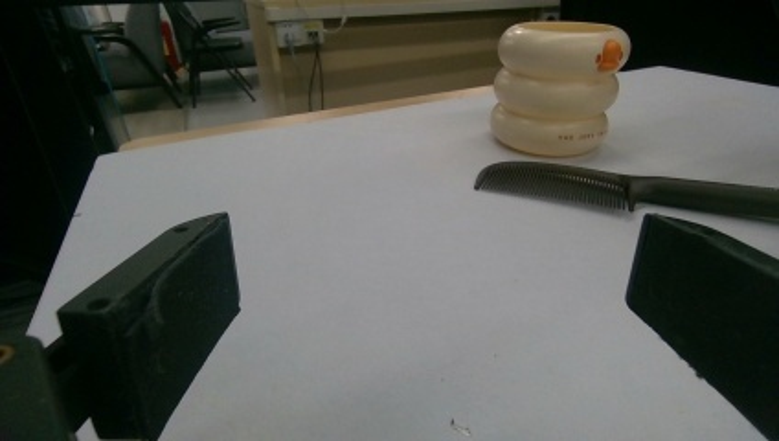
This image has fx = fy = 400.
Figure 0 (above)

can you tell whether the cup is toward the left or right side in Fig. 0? Right.
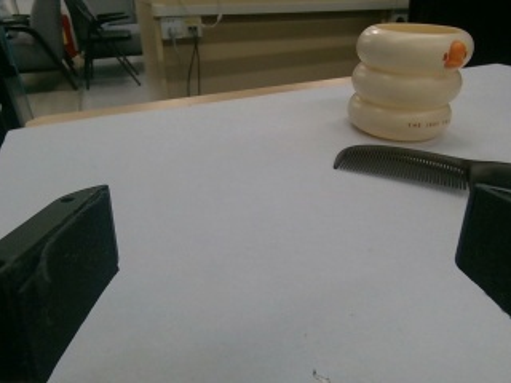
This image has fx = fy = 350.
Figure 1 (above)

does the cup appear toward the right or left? Right.
